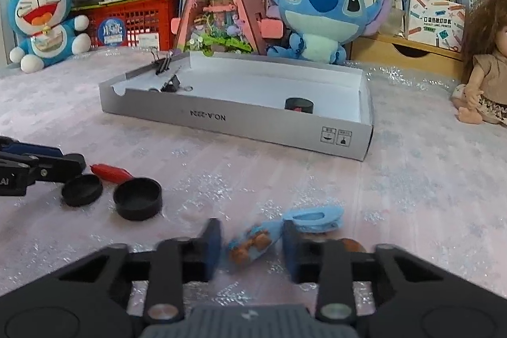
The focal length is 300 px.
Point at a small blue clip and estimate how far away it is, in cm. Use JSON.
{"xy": [319, 220], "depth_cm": 17.8}
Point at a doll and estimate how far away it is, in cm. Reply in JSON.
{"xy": [497, 53], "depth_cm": 34.9}
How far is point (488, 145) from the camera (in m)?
0.30
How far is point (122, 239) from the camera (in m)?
0.17
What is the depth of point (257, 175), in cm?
23.3
